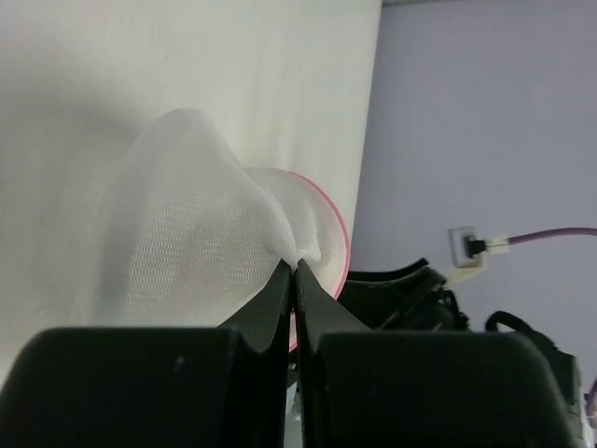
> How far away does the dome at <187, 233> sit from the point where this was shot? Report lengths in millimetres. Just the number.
163
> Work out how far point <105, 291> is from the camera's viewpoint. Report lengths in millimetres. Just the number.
161
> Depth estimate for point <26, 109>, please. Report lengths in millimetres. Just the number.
174
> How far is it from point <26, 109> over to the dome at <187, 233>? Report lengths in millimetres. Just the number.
101
